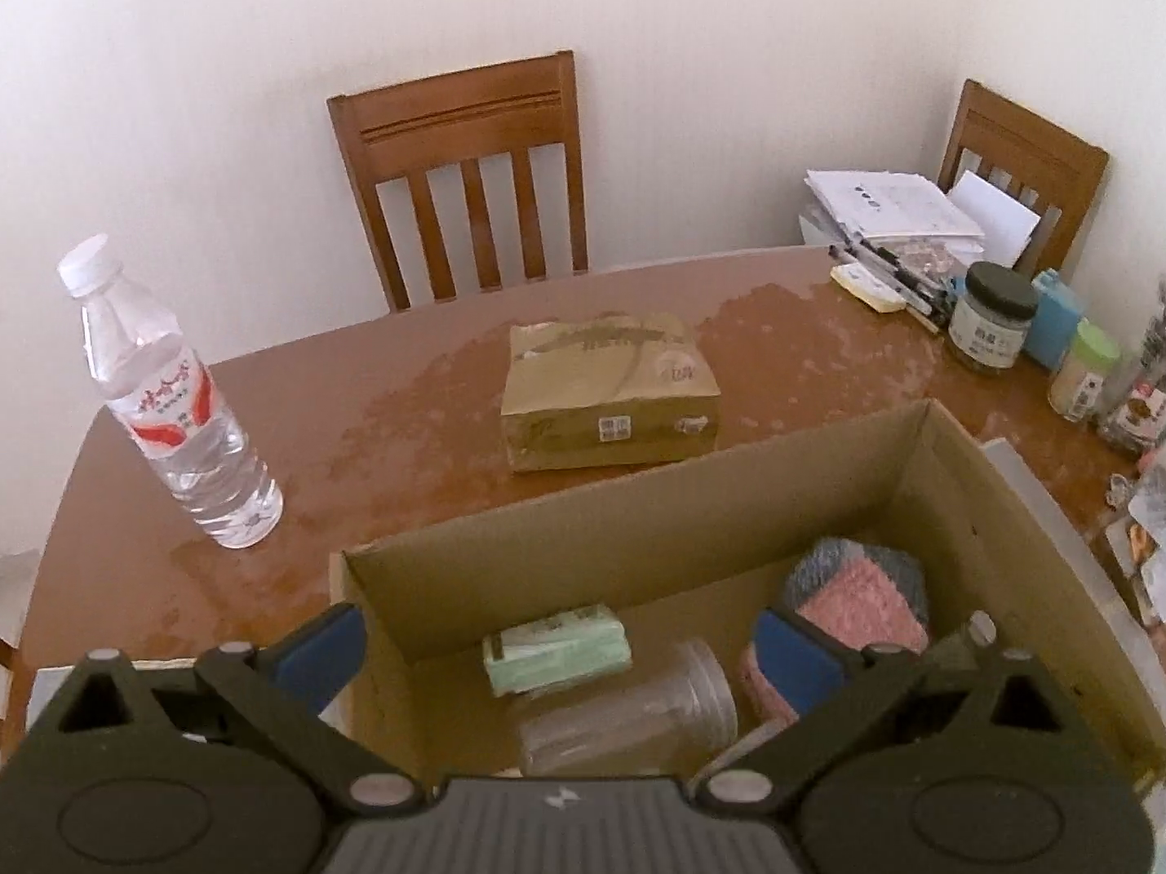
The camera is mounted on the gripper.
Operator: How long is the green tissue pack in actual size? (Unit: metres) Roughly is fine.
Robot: The longest visible dimension of the green tissue pack is 0.06m.
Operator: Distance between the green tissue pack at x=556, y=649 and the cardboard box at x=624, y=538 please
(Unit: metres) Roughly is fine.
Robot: From the green tissue pack to the cardboard box it is 0.06m.
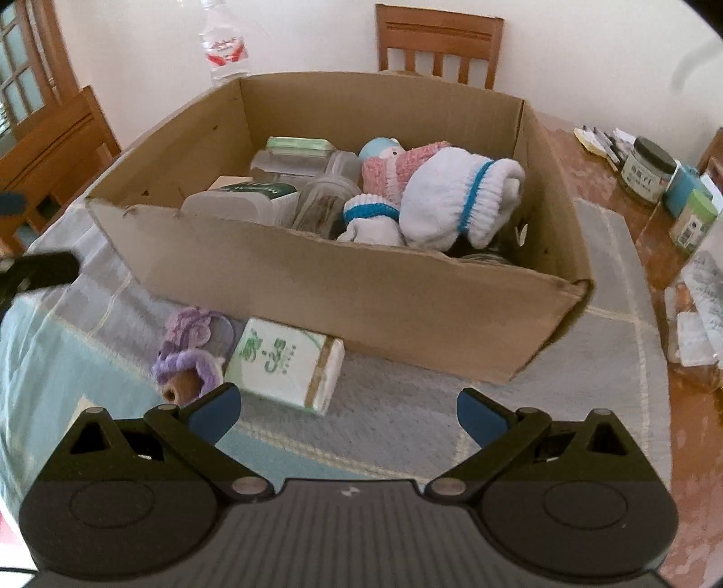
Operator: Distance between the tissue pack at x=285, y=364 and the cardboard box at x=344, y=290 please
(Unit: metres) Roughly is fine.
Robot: From the tissue pack at x=285, y=364 to the cardboard box it is 0.07m.
